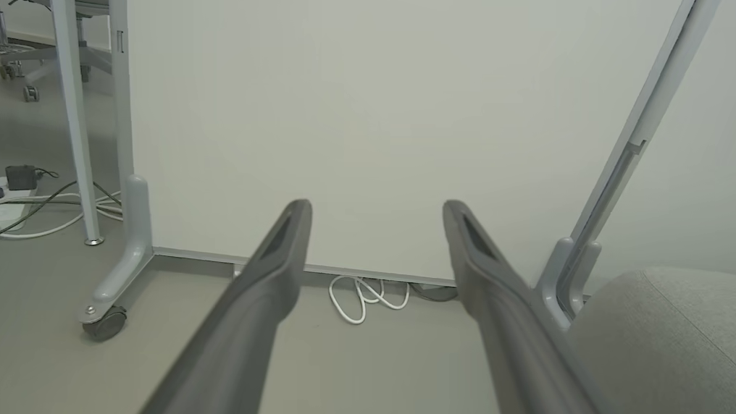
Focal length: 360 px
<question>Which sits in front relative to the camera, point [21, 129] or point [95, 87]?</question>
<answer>point [21, 129]</answer>
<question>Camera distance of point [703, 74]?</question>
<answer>25.0 inches</answer>
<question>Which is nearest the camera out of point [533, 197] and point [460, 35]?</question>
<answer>point [460, 35]</answer>
